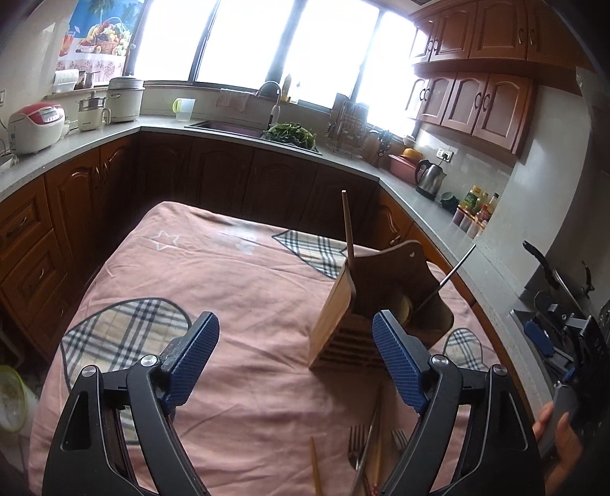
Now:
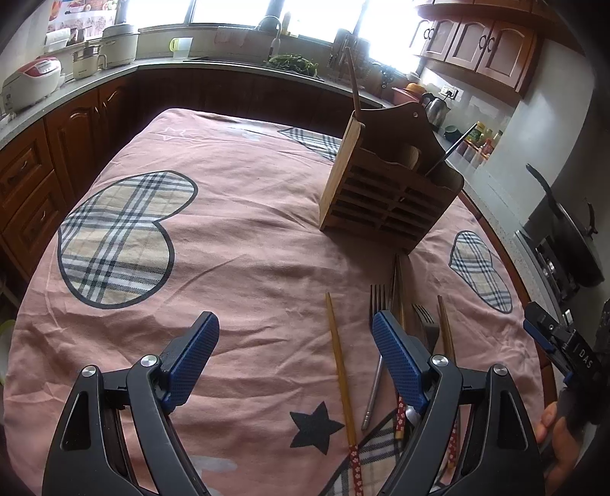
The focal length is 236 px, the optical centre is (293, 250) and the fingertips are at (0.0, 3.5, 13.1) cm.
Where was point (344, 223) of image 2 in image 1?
[331, 364]
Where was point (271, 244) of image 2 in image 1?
[262, 391]
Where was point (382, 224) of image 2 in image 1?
[368, 363]
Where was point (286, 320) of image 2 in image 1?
[274, 459]
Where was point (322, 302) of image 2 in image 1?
[306, 442]
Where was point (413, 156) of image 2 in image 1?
[404, 310]
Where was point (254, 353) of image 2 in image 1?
[247, 485]
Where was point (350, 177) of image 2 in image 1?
[339, 336]
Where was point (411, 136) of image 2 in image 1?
[405, 276]
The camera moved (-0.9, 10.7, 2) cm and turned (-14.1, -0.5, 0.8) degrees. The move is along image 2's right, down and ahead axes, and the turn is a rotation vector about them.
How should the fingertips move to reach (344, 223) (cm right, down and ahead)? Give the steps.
In image 1: (331, 364)
Lens distortion: too large to triangulate
Depth ≈ 28.2 cm
Right of the camera = (x − centre x) × depth ÷ focal length = (344 − 293) × 28.2 ÷ 236 = 6.1 cm
Down from the camera = (y − centre y) × depth ÷ focal length = (223 − 250) × 28.2 ÷ 236 = -3.2 cm
Offset = (right, down, depth) − fingertips = (6.1, -3.2, 28.2) − (0.0, 3.5, 13.1) = (6.1, -6.7, 15.1) cm
Is that point where the fingertips would close? no
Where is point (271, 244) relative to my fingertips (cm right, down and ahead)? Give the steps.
In image 1: (262, 391)
Lens distortion: too large to triangulate
Depth ≈ 24.7 cm
Right of the camera = (x − centre x) × depth ÷ focal length = (271 − 293) × 24.7 ÷ 236 = -2.3 cm
Down from the camera = (y − centre y) × depth ÷ focal length = (244 − 250) × 24.7 ÷ 236 = -0.6 cm
Offset = (right, down, depth) − fingertips = (-2.3, -0.6, 24.7) − (0.0, 3.5, 13.1) = (-2.3, -4.1, 11.6) cm
Is that point where the fingertips would close? no
